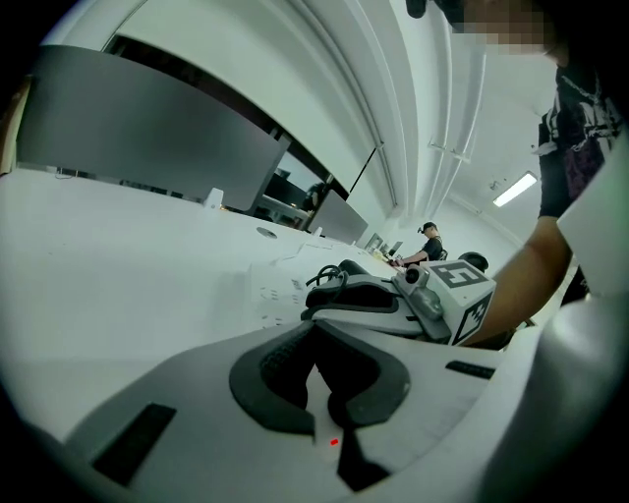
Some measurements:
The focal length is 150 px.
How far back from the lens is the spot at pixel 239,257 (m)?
The camera is 0.246m from the spot at pixel 239,257.
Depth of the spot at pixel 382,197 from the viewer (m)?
I'd say 2.011m.
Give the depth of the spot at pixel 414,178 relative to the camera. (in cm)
About 171.8cm.
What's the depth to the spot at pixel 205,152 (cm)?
It's about 26.8cm away.
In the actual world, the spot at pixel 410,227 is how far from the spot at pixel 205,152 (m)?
I'd say 4.005m.
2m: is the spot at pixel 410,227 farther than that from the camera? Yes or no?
yes
